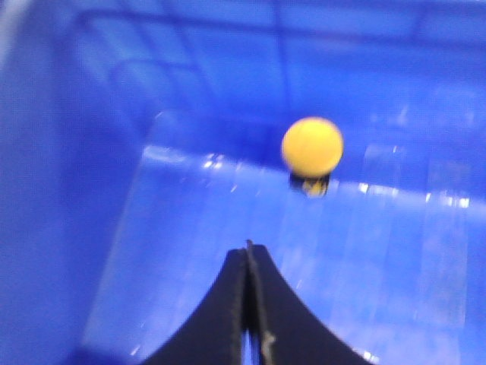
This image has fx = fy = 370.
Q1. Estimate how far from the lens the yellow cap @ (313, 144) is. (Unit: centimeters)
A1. 24.0 cm

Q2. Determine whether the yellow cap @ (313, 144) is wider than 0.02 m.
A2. Yes

